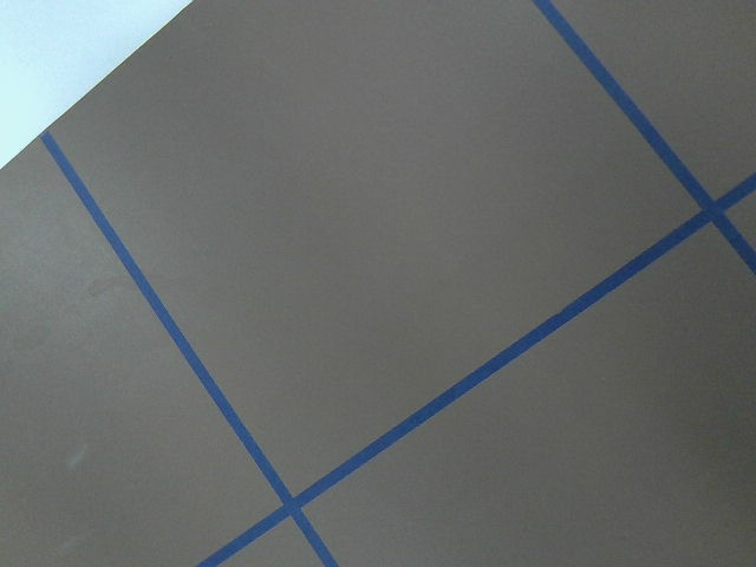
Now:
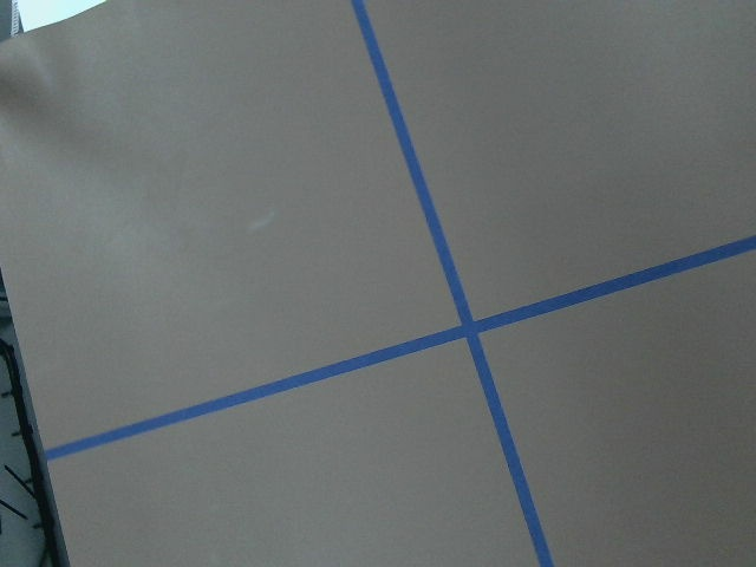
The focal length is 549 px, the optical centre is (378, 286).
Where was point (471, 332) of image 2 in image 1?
[294, 508]
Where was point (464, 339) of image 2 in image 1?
[290, 517]
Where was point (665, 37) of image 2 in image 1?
[381, 178]
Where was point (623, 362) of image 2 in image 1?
[436, 498]
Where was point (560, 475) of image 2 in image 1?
out of view
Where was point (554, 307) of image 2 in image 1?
[360, 464]
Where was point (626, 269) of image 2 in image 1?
[412, 410]
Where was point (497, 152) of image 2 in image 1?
[266, 332]
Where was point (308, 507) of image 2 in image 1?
out of view
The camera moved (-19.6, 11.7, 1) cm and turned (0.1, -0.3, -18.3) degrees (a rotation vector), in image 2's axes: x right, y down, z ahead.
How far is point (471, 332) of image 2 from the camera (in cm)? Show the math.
Match in image 1: (294, 508)
Lens distortion: small
Without the rotation = (294, 508) rotated by (-0.1, 0.3, 18.3) degrees = (231, 472)
Shift in x = 231 - 471 = -240 px
Pixels from centre = 231 - 378 = -147 px
Depth = (focal length · move right - pixels from centre · move ahead) / shift = (549 · (-19.6) - (-147) · 1) / (-240) = (-10760.4 - (-147)) / (-240) = -10613.4 / (-240) = 44.2 cm
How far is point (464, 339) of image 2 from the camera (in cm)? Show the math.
Match in image 1: (290, 517)
Lens distortion: small
Without the rotation = (290, 517) rotated by (-0.1, 0.3, 18.3) degrees = (225, 479)
Shift in x = 225 - 464 = -239 px
Pixels from centre = 225 - 378 = -153 px
Depth = (focal length · move right - pixels from centre · move ahead) / shift = (549 · (-19.6) - (-153) · 1) / (-239) = (-10760.4 - (-153)) / (-239) = -10607.4 / (-239) = 44.4 cm
